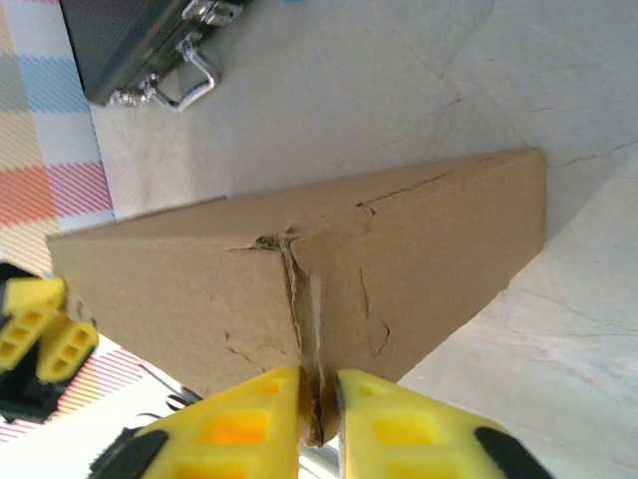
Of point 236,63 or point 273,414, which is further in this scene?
point 236,63

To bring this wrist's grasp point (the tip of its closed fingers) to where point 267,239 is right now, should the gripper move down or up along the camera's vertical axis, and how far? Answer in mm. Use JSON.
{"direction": "up", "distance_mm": 35}

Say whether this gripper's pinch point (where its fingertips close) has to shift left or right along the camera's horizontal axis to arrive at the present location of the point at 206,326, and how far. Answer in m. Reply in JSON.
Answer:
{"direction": "left", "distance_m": 0.037}

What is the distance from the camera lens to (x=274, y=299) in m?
0.10

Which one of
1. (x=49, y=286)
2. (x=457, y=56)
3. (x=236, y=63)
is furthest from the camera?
(x=236, y=63)

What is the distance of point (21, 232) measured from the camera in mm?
632

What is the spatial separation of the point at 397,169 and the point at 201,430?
0.625 ft

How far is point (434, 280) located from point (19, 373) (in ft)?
1.00

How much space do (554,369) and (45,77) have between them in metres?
0.80

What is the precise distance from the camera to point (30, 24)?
2.066 ft

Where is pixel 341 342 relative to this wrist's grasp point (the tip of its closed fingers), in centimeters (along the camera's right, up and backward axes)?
(0.5, 0.9, -0.7)

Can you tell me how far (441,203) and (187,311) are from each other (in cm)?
9.4

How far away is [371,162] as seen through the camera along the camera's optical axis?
0.26 metres

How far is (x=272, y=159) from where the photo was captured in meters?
0.33

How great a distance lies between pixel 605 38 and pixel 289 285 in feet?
0.56

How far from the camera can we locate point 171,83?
1.387ft

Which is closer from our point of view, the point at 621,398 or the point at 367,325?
the point at 367,325

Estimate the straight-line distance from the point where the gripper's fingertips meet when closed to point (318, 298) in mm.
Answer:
21

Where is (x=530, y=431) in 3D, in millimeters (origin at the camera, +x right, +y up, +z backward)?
(123, -108, -220)

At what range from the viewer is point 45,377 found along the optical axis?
273 millimetres

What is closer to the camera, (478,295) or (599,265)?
(478,295)

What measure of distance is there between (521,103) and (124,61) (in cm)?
33.8

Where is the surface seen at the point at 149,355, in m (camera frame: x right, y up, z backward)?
(-0.080, -0.055, -0.188)

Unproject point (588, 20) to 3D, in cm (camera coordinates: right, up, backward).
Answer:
(11.4, 9.2, -16.2)

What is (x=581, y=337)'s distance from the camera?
191 millimetres

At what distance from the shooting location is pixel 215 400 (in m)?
0.07

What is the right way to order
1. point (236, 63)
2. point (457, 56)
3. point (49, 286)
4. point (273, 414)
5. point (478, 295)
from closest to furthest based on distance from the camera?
point (273, 414), point (478, 295), point (457, 56), point (49, 286), point (236, 63)
